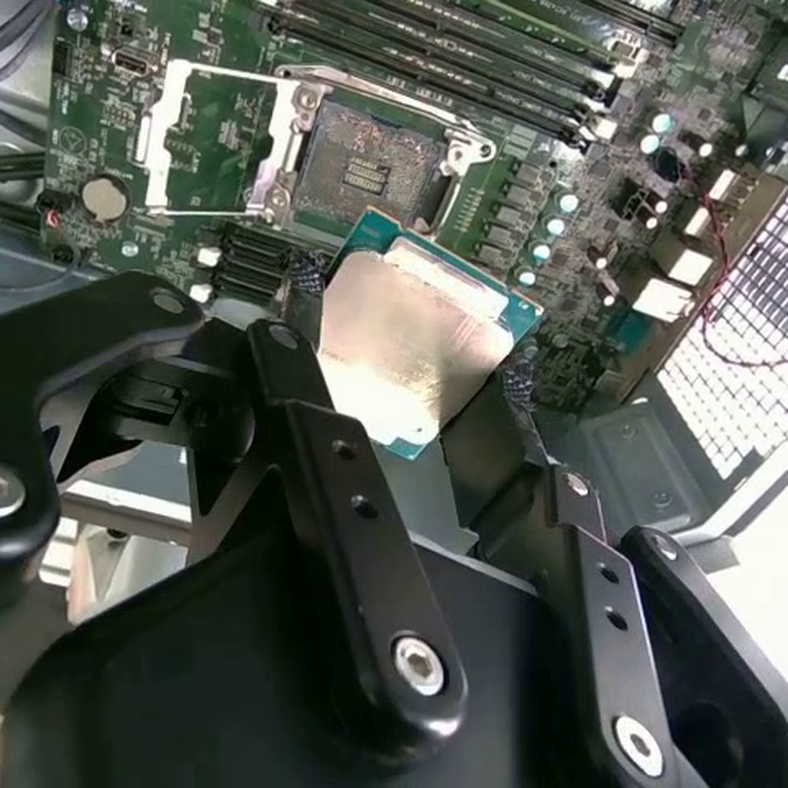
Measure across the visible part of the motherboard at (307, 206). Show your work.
True size ≈ 29.6 cm
Endpoints: (50, 206), (687, 206)
Size in pixels = 687 - 50 = 637 px
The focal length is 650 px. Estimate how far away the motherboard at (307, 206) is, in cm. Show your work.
Distance from the camera = focal length × true size / size in pixels = 650 × 29.6 / 637 = 30.2 cm
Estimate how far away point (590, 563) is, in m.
0.093
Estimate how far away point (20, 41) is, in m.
0.231
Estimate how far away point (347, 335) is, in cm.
14.2
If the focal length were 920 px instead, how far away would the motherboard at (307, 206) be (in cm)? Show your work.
Distance from the camera = focal length × true size / size in pixels = 920 × 29.6 / 637 = 42.8 cm
